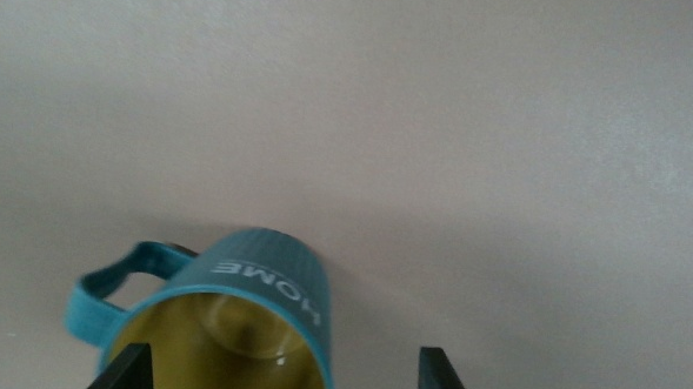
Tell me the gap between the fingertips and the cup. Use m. 0.095
